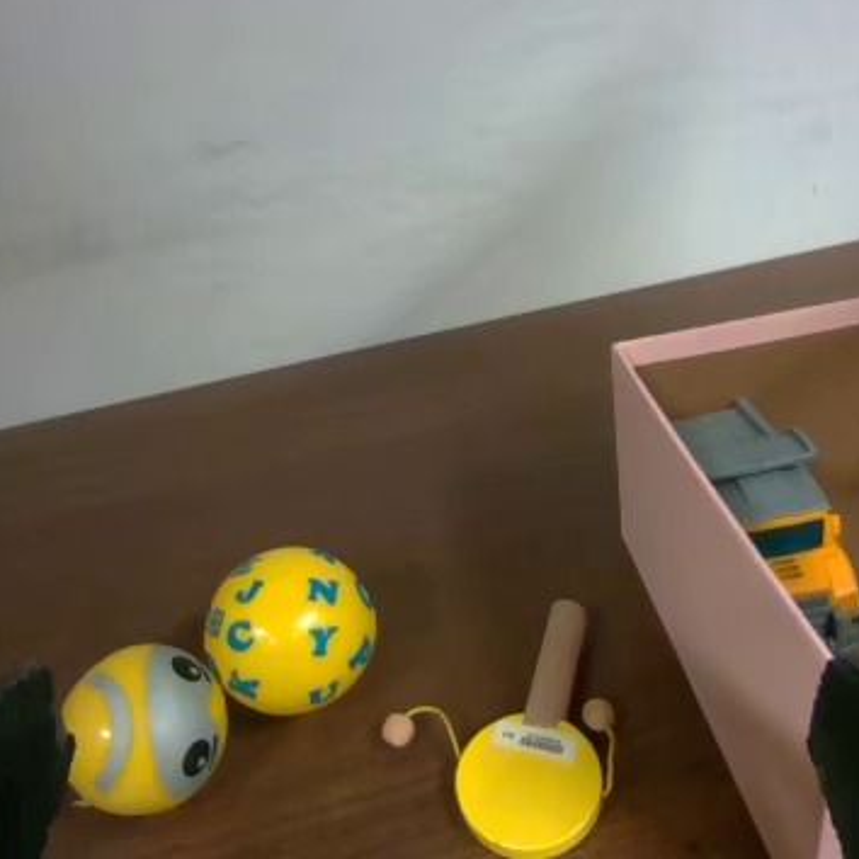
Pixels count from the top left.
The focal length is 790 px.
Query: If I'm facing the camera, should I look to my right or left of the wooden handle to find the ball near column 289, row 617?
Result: right
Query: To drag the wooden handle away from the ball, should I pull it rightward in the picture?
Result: yes
